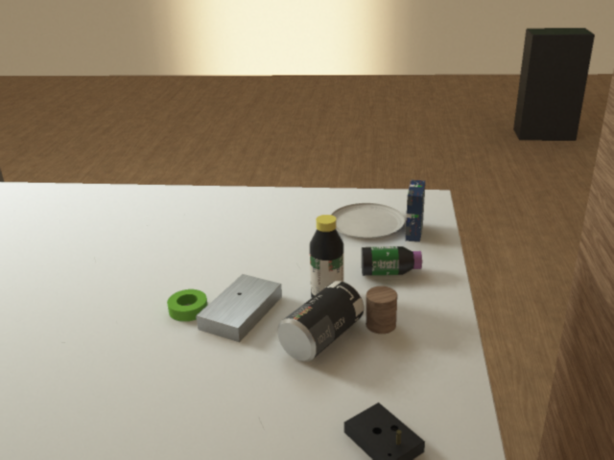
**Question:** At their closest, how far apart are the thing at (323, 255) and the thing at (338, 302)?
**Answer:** 1.3 cm.

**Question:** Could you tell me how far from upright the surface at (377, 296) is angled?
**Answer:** 89 degrees.

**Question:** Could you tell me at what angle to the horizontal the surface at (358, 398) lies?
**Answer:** 0 degrees.

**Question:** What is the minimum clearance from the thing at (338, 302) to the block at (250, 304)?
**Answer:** 6.1 cm.

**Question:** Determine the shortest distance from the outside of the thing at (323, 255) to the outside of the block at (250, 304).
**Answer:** 4.6 cm.

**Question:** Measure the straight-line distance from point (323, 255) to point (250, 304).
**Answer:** 13.1 cm.

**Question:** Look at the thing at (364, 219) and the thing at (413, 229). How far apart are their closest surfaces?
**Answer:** 0.7 cm.

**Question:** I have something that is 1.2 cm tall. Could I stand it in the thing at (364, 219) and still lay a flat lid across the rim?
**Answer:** No.

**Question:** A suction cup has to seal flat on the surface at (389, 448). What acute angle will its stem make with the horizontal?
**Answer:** 89 degrees.

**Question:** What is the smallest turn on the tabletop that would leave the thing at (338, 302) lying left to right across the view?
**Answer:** 52 degrees.

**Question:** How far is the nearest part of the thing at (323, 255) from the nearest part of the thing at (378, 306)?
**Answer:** 5.9 cm.

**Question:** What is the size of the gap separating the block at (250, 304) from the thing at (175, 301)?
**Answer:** 1.3 cm.

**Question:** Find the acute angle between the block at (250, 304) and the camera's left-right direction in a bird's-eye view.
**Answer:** 63 degrees.

